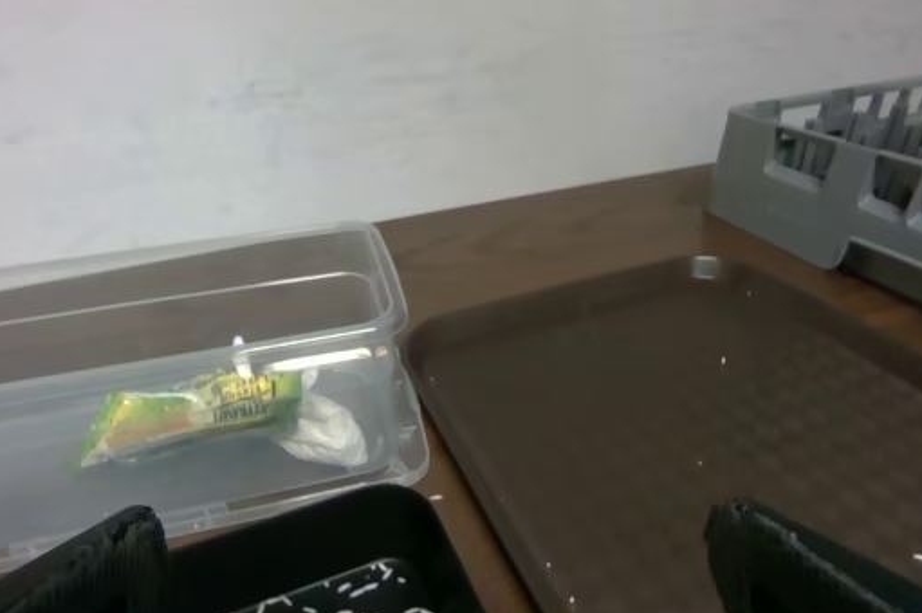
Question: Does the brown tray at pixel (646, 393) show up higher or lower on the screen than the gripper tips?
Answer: higher

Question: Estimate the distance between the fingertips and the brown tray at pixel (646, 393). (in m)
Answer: 0.299

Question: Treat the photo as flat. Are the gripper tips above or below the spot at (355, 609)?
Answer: above

